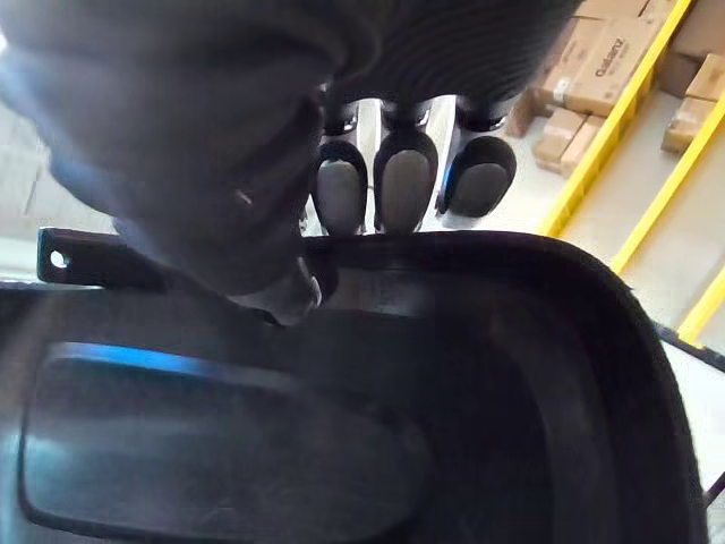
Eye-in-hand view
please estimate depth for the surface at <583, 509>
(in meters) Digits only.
0.104
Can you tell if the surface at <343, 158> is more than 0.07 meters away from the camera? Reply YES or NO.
YES
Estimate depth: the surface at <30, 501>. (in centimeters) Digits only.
16.8
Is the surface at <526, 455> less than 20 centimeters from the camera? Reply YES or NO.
YES
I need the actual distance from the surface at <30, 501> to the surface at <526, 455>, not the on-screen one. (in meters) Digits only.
0.231
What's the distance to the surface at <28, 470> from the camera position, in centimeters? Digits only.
16.8
